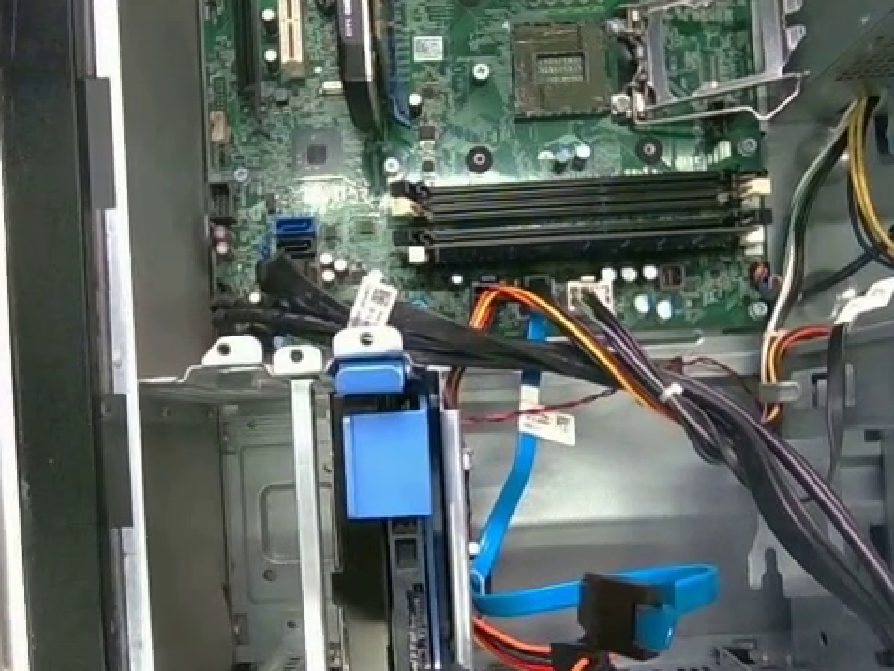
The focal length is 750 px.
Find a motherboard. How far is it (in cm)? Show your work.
Pixel: (433, 124)
Endpoints: (208, 146), (761, 146)
Apparent size = 761 - 208 = 553 px
Real size ~ 24.5 cm
Distance = focal length * real size / apparent size = 750 * 24.5 / 553 = 33.2 cm
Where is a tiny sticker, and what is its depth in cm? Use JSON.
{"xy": [430, 45], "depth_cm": 33.1}
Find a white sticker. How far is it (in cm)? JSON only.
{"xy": [375, 298], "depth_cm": 25.6}
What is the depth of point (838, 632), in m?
0.292
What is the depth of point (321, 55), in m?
0.328
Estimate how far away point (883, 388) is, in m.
0.250
